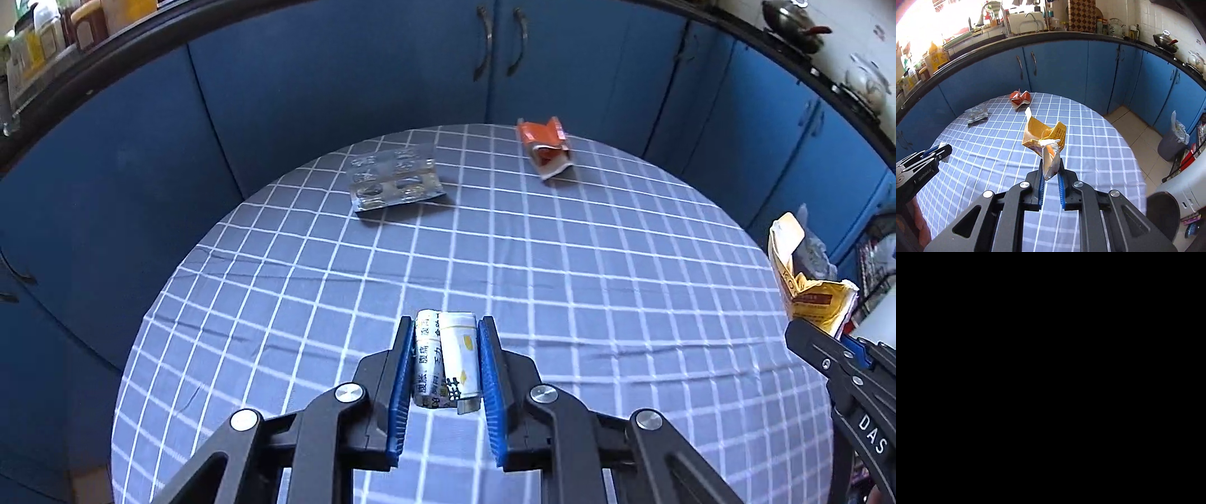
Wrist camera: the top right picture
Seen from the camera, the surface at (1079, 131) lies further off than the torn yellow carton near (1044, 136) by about 12 centimeters.
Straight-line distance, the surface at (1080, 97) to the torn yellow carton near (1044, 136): 72 centimeters.
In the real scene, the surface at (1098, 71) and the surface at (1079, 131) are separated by 65 centimeters, point to point.
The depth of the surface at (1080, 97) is 76 centimeters.
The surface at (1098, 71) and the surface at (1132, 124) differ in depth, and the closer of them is the surface at (1098, 71).
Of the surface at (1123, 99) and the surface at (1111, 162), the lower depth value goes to the surface at (1111, 162).
